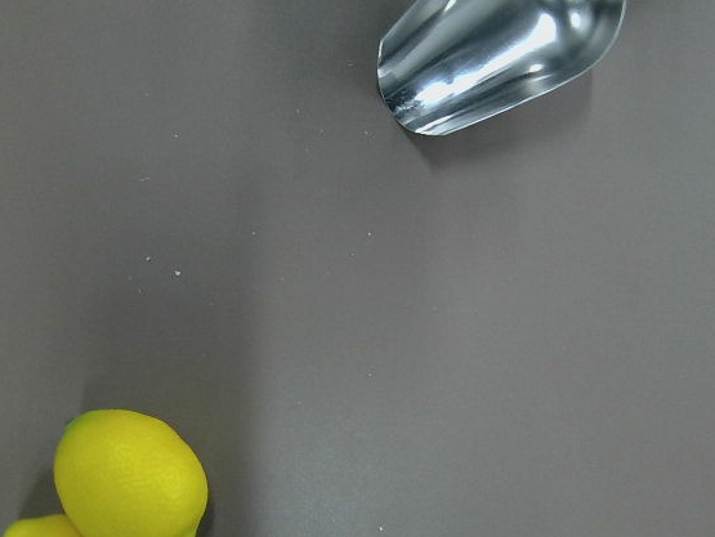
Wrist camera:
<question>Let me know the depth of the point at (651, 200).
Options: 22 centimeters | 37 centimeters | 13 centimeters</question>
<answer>37 centimeters</answer>
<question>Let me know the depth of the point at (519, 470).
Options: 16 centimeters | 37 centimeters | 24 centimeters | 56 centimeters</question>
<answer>37 centimeters</answer>
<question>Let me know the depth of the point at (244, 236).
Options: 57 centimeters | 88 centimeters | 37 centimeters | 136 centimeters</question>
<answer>37 centimeters</answer>
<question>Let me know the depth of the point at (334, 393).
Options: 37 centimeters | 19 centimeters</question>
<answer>37 centimeters</answer>
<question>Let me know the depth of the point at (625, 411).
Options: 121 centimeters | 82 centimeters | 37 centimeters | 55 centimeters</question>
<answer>37 centimeters</answer>
